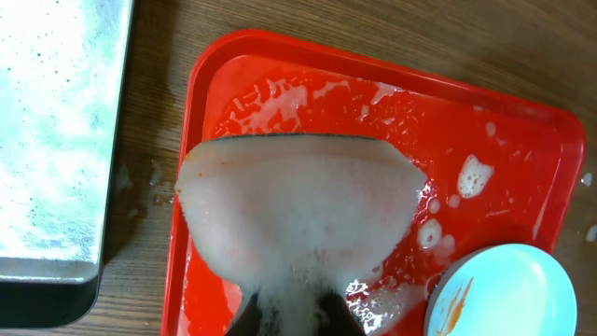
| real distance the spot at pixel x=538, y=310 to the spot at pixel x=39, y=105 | 0.52 m |
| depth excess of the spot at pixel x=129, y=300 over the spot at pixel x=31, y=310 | 0.05 m |
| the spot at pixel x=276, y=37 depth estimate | 0.22 m |
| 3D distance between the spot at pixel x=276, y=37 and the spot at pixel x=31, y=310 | 0.24 m |
